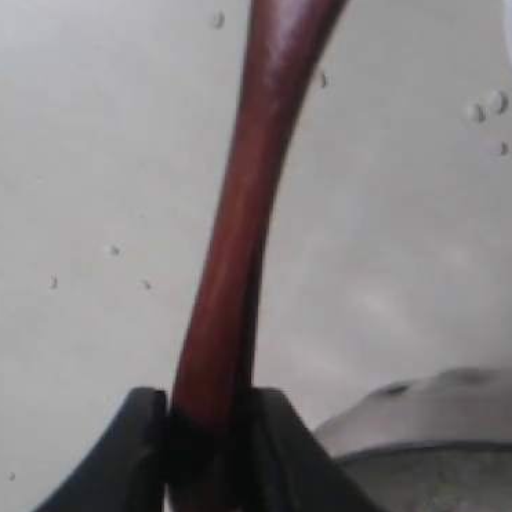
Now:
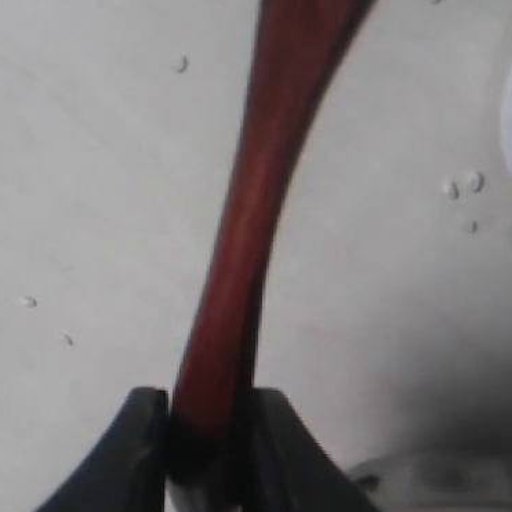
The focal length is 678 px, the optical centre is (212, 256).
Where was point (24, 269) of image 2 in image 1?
[105, 221]
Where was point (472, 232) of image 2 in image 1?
[501, 154]
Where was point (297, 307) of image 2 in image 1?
[341, 242]
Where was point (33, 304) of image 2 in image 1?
[116, 252]
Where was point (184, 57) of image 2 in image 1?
[220, 12]
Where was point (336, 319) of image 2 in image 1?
[378, 252]
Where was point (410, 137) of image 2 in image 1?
[429, 63]
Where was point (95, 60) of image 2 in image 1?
[149, 25]
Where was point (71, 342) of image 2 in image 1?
[148, 287]
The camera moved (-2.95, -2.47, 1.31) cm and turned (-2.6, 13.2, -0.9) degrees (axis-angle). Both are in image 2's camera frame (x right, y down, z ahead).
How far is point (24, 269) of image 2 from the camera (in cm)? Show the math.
In image 1: (105, 221)
Lens distortion: small
With the camera's turn undone = (105, 221) rotated by (2.6, -13.2, 0.9) degrees = (-64, 183)
Shift in x = -64 - 24 = -88 px
Pixels from centre = -64 - 212 = -276 px
Depth = (focal length * move right - pixels from centre * move ahead) / shift = (678 * (-2.95) - (-276) * 1.31) / (-88) = (-2000.1 - (-361.56)) / (-88) = -1638.54 / (-88) = 18.6 cm
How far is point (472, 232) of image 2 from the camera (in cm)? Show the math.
In image 1: (501, 154)
Lens distortion: small
With the camera's turn undone = (501, 154) rotated by (2.6, -13.2, 0.9) degrees = (333, 133)
Shift in x = 333 - 472 = -139 px
Pixels from centre = 333 - 212 = 121 px
Depth = (focal length * move right - pixels from centre * move ahead) / shift = (678 * (-2.95) - 121 * 1.31) / (-139) = (-2000.1 - 158.51) / (-139) = -2158.61 / (-139) = 15.5 cm
